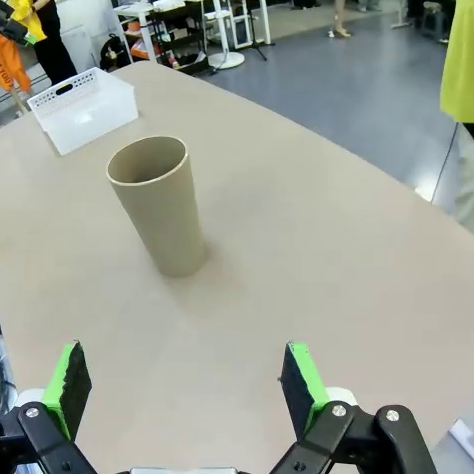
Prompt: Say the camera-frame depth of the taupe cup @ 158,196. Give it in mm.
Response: Roughly 346mm.

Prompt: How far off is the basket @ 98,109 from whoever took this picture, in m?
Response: Roughly 0.705m.

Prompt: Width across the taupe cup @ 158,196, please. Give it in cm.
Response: Roughly 7.2cm.

